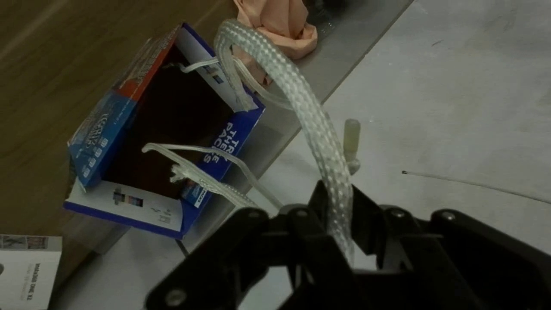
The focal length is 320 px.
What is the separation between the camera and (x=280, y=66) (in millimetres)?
150

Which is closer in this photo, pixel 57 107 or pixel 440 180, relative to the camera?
pixel 440 180

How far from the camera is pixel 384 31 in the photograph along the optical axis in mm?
577

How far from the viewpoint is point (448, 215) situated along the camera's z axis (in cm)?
12.3

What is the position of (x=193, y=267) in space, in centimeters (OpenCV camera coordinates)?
(-2.5, 3.3, 9.5)

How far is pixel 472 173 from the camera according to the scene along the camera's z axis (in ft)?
1.016

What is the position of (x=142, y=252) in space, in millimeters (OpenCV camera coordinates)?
(-240, 172, 564)

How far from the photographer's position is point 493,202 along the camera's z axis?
0.281 metres

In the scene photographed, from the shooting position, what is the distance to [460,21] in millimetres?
471

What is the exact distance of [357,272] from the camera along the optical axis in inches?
3.65

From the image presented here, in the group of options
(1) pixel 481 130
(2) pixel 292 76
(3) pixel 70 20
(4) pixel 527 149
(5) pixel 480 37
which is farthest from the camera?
(3) pixel 70 20

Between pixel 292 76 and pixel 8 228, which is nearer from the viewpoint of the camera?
pixel 292 76

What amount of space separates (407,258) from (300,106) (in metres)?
0.080

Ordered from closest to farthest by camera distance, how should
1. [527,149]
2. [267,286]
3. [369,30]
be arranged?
1. [267,286]
2. [527,149]
3. [369,30]

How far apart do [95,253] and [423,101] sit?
26.01 inches

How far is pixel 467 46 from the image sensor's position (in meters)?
0.429

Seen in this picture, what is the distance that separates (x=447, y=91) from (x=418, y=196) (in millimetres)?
158

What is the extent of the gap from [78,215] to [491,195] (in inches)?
25.69

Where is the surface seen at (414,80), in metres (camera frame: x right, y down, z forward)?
(0.195, -0.108, 0.447)

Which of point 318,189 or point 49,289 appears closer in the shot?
point 318,189

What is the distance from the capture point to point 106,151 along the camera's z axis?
1.255ft

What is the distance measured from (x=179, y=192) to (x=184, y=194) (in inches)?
1.37

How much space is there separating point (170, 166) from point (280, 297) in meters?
0.393
